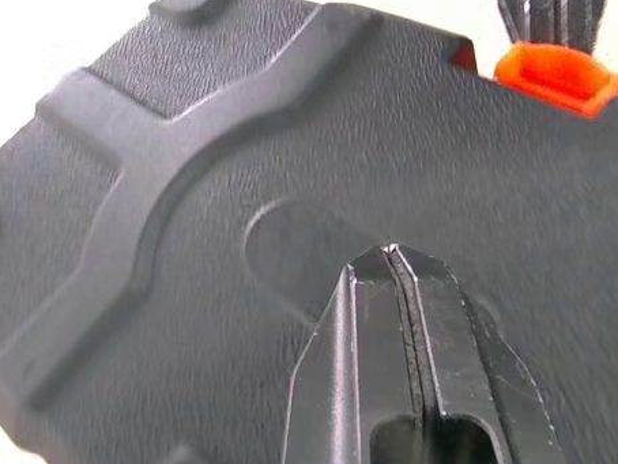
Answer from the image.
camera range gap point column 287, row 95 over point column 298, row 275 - 3.0 cm.
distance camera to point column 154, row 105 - 16.8 cm.
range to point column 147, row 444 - 11.3 cm.
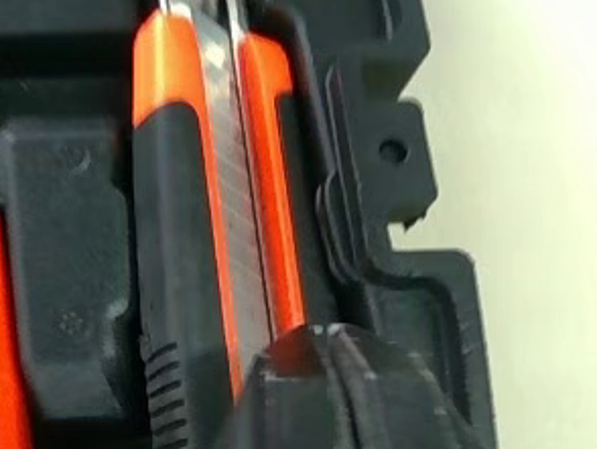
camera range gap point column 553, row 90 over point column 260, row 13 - 3.0 cm.
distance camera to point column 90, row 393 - 12.0 cm.
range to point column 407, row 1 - 14.6 cm.
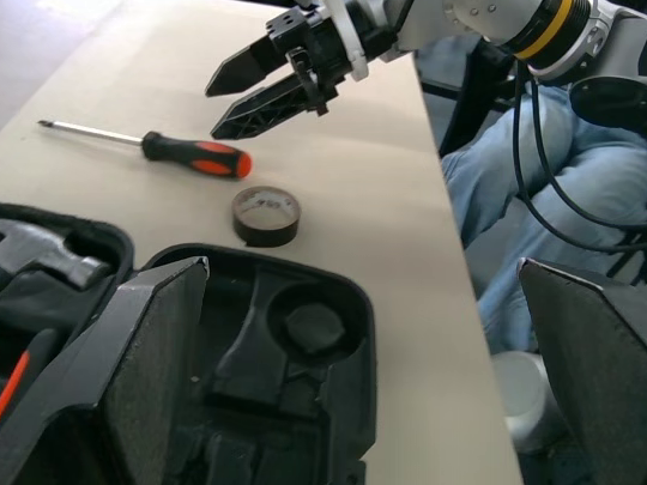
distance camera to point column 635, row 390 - 6.6 cm.
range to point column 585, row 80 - 34.6 cm.
